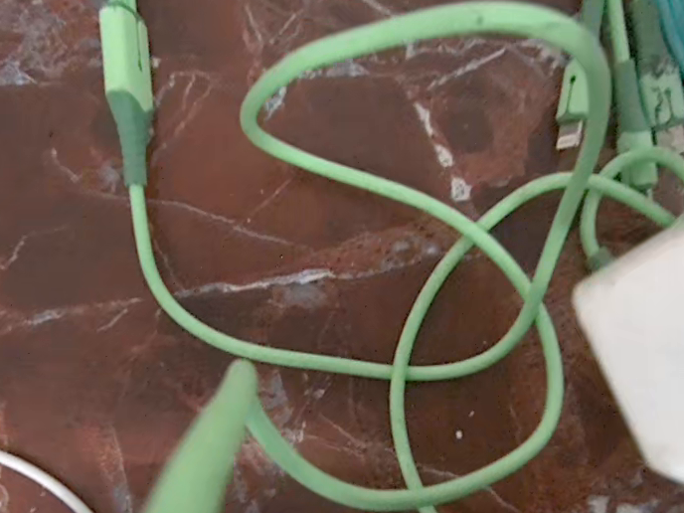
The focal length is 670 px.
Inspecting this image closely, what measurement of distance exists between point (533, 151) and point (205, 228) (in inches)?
3.60

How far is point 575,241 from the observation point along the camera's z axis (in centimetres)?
19.0

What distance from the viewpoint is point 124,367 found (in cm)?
17.5

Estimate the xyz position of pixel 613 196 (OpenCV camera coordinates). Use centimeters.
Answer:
(7.2, -1.3, 18.8)

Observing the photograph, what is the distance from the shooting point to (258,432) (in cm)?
17.3

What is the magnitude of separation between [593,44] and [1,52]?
15.7 centimetres

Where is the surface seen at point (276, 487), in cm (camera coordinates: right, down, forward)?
(-1.8, 5.9, 17.3)

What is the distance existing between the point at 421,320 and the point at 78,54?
0.114 metres

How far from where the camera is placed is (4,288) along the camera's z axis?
175 millimetres

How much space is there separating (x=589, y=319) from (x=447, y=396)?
0.313ft

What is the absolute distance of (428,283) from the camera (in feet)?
0.603

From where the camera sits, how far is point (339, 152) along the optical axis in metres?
0.189

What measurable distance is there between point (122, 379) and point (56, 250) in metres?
0.037

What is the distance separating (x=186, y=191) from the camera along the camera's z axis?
0.602 ft

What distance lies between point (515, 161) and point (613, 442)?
0.252 ft

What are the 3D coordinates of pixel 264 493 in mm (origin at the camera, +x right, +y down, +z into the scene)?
(-21, 60, 172)

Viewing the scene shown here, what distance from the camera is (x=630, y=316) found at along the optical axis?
8.6cm

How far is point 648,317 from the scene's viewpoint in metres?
0.084
